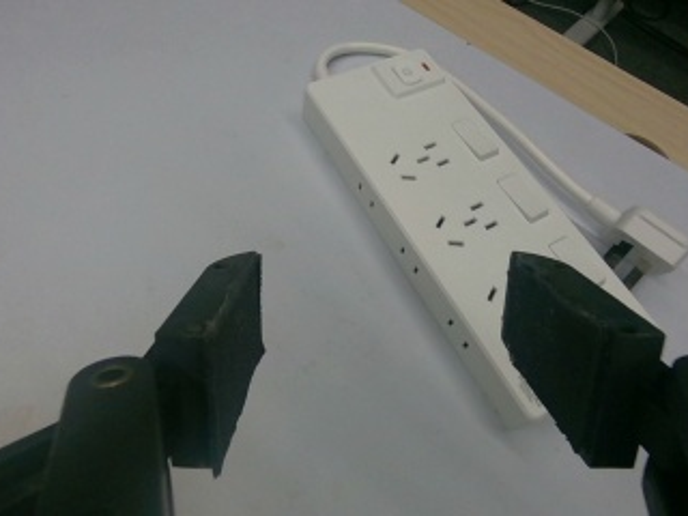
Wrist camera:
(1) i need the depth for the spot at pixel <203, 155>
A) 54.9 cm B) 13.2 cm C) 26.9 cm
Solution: C)
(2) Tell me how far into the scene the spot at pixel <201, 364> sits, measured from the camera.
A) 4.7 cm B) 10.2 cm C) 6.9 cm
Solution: C)
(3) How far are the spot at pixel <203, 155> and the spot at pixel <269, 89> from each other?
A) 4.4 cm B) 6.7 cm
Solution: B)
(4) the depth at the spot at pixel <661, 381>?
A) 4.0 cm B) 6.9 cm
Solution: B)
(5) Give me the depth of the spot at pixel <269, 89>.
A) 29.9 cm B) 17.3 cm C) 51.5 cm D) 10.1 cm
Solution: A)
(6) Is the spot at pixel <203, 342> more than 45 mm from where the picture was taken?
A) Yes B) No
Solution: A)
